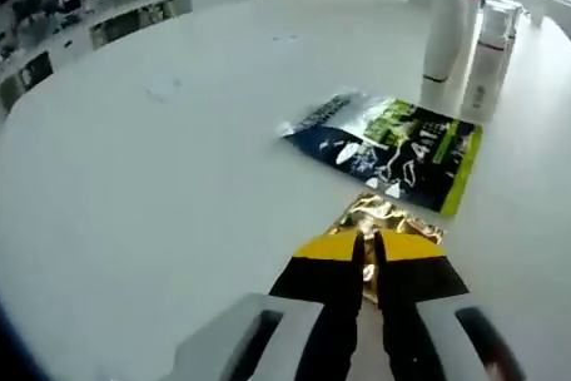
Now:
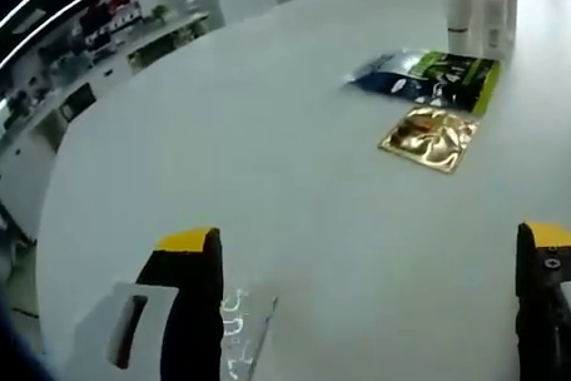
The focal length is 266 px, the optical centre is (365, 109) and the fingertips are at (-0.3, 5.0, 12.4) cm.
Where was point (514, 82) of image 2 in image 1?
[494, 162]
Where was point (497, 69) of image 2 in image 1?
[477, 141]
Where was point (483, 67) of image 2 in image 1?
[461, 136]
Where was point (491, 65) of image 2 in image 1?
[470, 134]
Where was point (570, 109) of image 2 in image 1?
[558, 210]
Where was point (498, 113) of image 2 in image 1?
[472, 214]
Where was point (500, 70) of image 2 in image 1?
[480, 143]
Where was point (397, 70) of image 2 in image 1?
[349, 127]
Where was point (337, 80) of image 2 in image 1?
[271, 131]
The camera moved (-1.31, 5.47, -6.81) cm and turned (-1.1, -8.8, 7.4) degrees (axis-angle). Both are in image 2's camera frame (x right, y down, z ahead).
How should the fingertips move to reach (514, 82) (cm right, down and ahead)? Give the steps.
Same point in image 1: (494, 162)
Lens distortion: too large to triangulate
Depth by eye ≈ 25.8 cm
Right of the camera ≈ 16.3 cm
Down from the camera ≈ -3.0 cm
From the fingertips = (right, down, depth) − fingertips = (16.3, -3.0, 25.8) − (-0.3, 5.0, 12.4) = (16.6, -8.0, 13.4) cm
Between the fingers? no
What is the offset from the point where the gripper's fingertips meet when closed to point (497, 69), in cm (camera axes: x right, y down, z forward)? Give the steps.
Same point in image 1: (477, 141)
Lens distortion: too large to triangulate
Depth by eye ≈ 27.2 cm
Right of the camera ≈ 14.9 cm
Down from the camera ≈ -4.5 cm
From the fingertips = (right, down, depth) − fingertips = (14.9, -4.5, 27.2) − (-0.3, 5.0, 12.4) = (15.2, -9.5, 14.8) cm
Between the fingers? no
